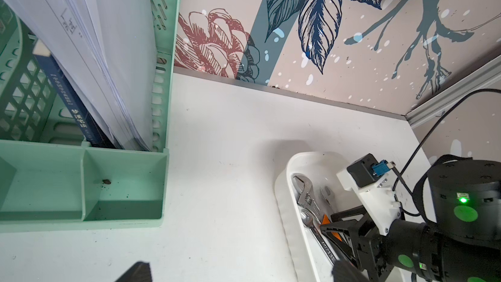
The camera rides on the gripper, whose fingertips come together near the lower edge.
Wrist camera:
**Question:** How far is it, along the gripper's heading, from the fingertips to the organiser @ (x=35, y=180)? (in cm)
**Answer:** 13.5

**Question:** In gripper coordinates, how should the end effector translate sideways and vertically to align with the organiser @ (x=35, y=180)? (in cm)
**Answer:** left: 24.1 / down: 4.6

